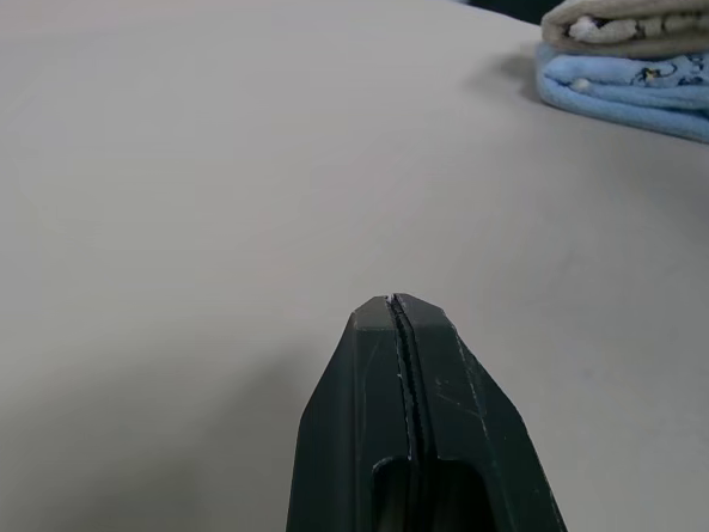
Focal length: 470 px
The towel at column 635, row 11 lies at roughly 33 cm from the camera.
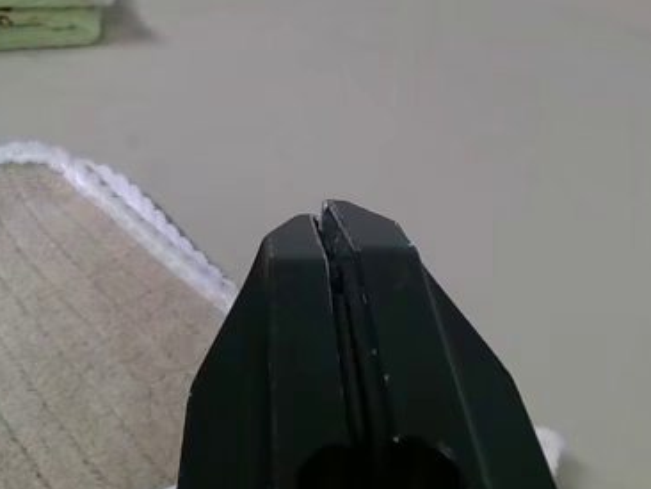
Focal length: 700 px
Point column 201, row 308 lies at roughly 23 cm from the camera.
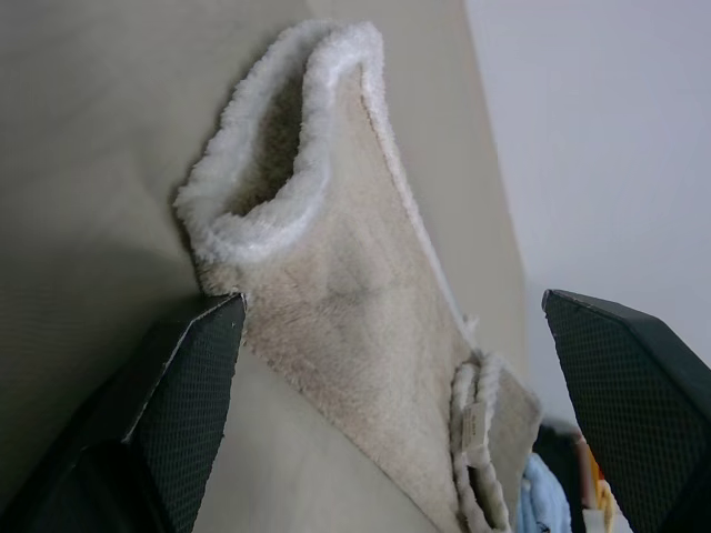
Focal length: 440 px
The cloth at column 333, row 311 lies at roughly 12 cm from the camera.
